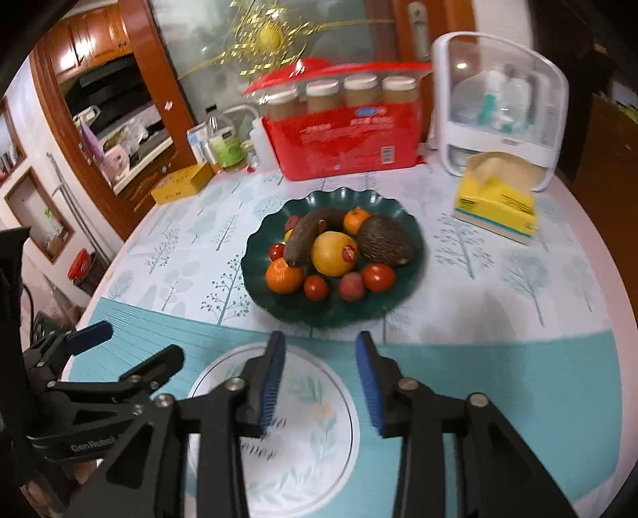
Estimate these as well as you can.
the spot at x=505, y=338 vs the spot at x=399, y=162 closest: The spot at x=505, y=338.
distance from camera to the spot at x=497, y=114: 27.5 cm.
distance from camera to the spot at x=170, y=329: 30.7 cm.
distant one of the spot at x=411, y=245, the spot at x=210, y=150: The spot at x=210, y=150.
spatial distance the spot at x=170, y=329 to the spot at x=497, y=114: 65.1 cm.
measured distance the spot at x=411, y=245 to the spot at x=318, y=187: 25.0 cm.
